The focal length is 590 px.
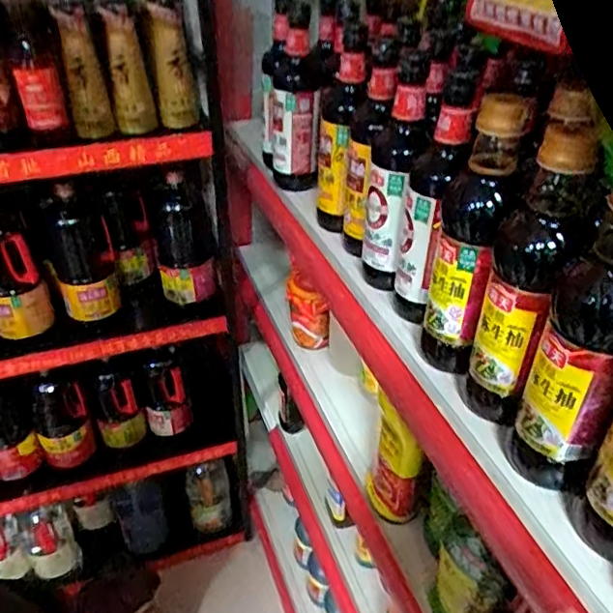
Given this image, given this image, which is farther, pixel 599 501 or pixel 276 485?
pixel 276 485

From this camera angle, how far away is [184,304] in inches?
48.01

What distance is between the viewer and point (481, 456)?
1.862 ft

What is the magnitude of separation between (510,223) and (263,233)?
0.976m

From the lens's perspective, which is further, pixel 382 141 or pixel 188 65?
pixel 188 65

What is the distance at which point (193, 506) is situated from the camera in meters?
1.583

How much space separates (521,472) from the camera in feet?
1.679

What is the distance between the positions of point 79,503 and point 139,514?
0.526ft

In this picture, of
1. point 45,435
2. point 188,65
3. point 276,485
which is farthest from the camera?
point 276,485

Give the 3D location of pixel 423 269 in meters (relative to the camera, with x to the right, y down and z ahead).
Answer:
(0.125, -0.040, 0.631)

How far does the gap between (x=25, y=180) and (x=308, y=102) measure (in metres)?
0.488

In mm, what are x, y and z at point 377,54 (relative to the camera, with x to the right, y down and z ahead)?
(82, -289, 673)

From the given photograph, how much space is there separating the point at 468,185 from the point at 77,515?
141.3cm

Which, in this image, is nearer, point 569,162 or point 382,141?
point 569,162

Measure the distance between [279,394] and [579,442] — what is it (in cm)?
90.9

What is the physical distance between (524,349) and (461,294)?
0.084 m

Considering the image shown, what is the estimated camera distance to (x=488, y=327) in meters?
0.511

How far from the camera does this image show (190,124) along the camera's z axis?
107.3 cm

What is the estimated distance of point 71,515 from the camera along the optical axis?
5.010 feet

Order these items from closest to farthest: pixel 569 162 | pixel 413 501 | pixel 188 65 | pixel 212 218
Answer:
pixel 569 162
pixel 413 501
pixel 188 65
pixel 212 218

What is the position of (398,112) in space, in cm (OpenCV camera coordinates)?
(9.8, -20.6, 62.4)

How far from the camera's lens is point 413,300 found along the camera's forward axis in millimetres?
656

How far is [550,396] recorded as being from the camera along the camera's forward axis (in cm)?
44.7
